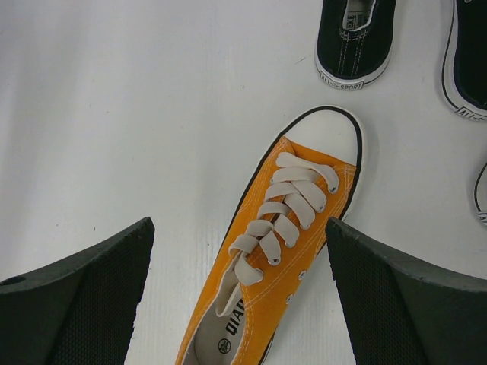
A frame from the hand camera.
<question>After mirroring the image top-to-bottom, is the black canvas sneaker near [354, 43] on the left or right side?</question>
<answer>right</answer>
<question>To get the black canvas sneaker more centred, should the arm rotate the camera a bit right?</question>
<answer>yes</answer>
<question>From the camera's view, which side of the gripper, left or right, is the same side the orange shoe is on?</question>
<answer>right</answer>
